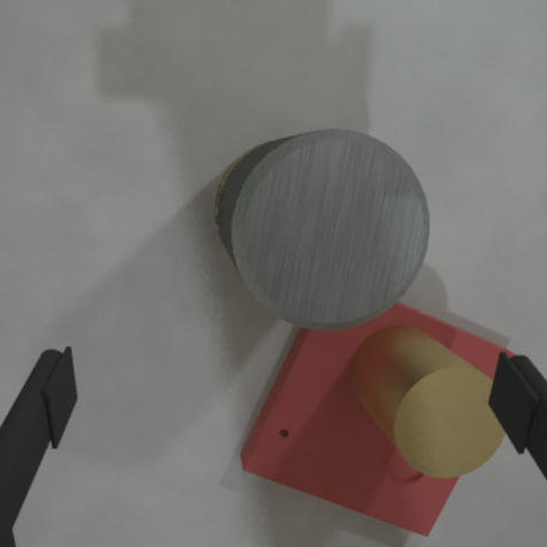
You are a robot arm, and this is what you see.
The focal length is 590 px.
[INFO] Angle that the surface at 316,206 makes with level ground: 0°
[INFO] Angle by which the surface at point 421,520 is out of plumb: 90°
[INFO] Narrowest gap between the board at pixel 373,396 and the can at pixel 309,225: 0.2 inches
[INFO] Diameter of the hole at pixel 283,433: 0.2 inches
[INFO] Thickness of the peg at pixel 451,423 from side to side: 2.0 inches
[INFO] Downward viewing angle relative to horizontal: 76°
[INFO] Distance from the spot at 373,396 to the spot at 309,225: 4.4 inches
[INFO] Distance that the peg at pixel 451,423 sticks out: 2.7 inches
